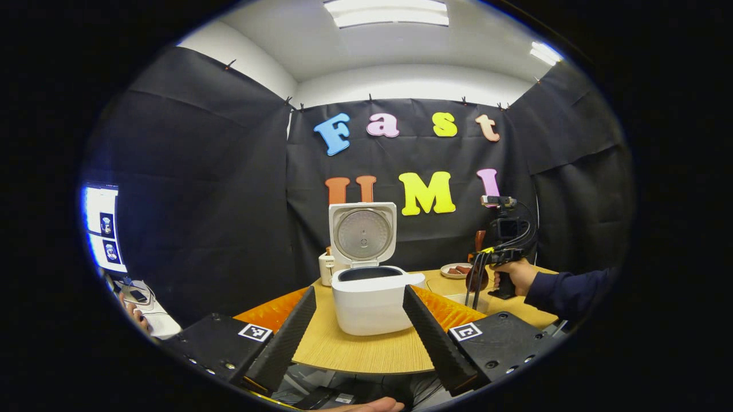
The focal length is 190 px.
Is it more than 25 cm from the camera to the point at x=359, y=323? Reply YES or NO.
YES
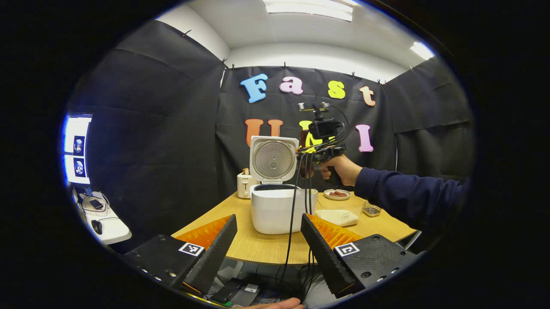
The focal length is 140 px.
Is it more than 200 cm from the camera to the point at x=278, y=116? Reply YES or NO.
NO
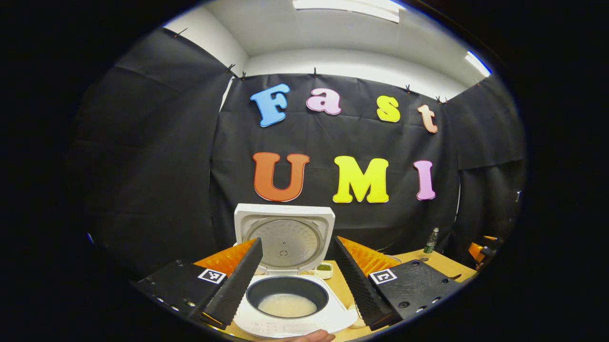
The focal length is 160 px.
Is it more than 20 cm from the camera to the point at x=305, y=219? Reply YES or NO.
YES
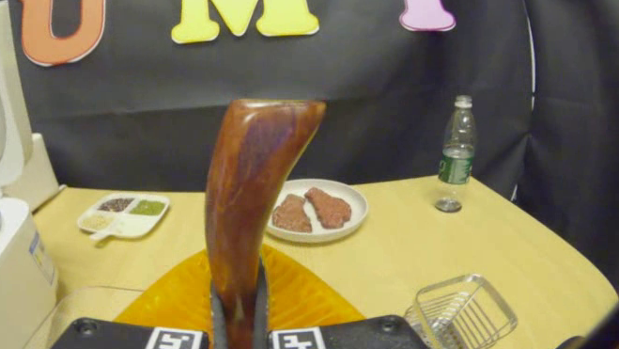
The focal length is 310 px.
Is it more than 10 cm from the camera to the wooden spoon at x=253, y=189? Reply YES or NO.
NO
